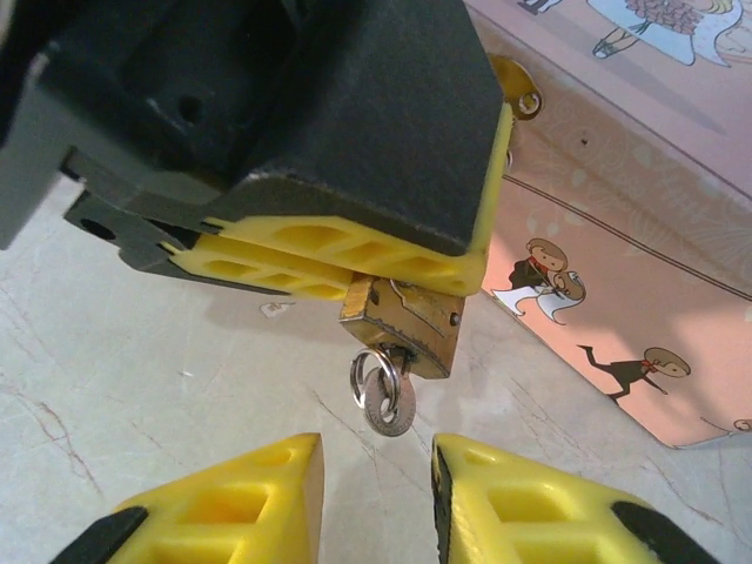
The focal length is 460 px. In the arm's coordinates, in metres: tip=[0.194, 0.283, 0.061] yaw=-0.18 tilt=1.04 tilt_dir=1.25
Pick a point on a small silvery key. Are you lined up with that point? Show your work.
Small silvery key: pixel (384, 397)
Where the gripper would land, going straight down: (339, 494)
Gap right in the image ≈ 0.003 m
Gap up in the image ≈ 0.014 m
Image right, in the arm's axes = (cos(yaw), sin(yaw)) = (cos(-0.18), sin(-0.18)) = (0.984, -0.179)
Image up, in the arm's axes = (-sin(yaw), cos(yaw)) = (0.179, 0.984)
Move = gap right × image right + gap up × image up = 0.003 × (0.984, -0.179) + 0.014 × (0.179, 0.984) = (0.005, 0.013) m
New position = tip + move = (0.194, 0.283) + (0.005, 0.013) = (0.199, 0.296) m
Distance to move = √(0.005² + 0.013²) = 0.014 m
Lined up (within 0.02 m)? 0.014 < 0.02, so yes
